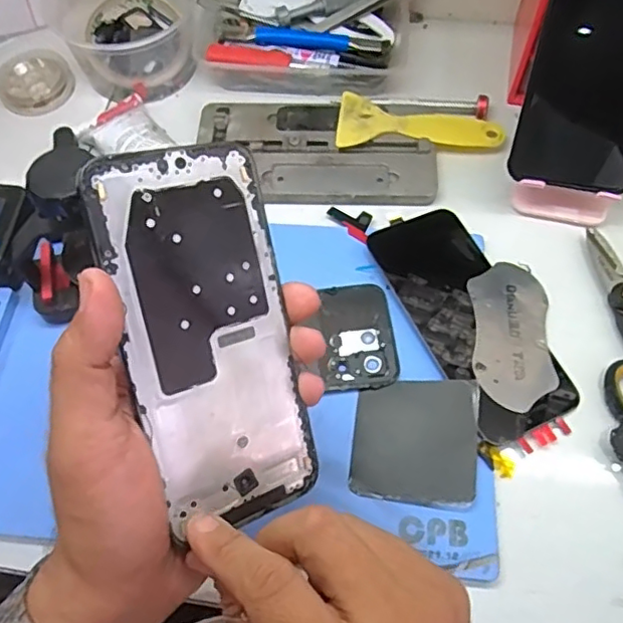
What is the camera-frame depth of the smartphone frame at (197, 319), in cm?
25.0
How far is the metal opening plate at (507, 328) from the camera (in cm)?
38.2
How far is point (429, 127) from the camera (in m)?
0.452
